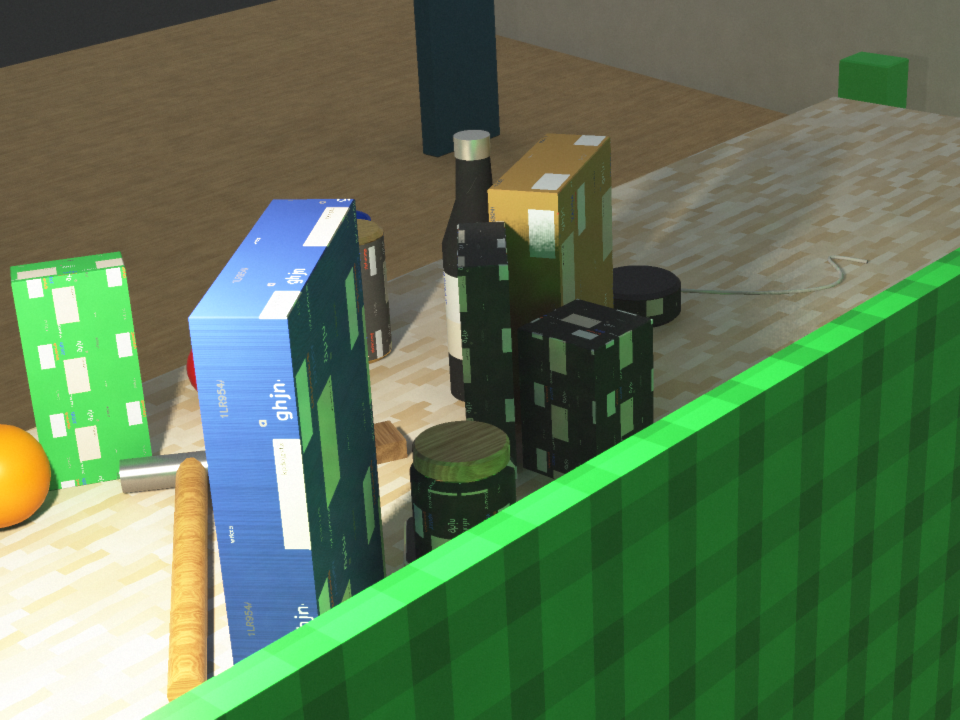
Which one is farther, camera-wise: pixel x=136, y=187 or the block at x=389, y=443? Answer: Probably pixel x=136, y=187.
camera to the box at x=486, y=326 distance pls Answer: The depth is 125 centimetres.
Camera distance of pixel x=517, y=409? Answer: Somewhere near 139 centimetres.
Where along the depth axis is the can at x=647, y=292, counting from the camera? Answer: It's about 156 centimetres away.
What distance is there between the box at x=486, y=326 and the block at x=389, y=443? Answer: approx 15 centimetres
